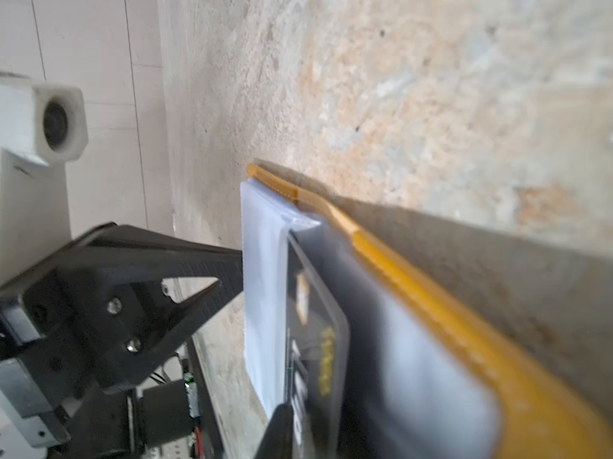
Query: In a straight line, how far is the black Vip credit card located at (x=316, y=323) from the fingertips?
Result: I estimate 3.1 cm.
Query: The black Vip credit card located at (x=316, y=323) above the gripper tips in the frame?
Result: Yes.
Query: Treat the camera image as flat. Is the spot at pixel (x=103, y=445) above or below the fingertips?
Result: In the camera image, the spot at pixel (x=103, y=445) is below the fingertips.
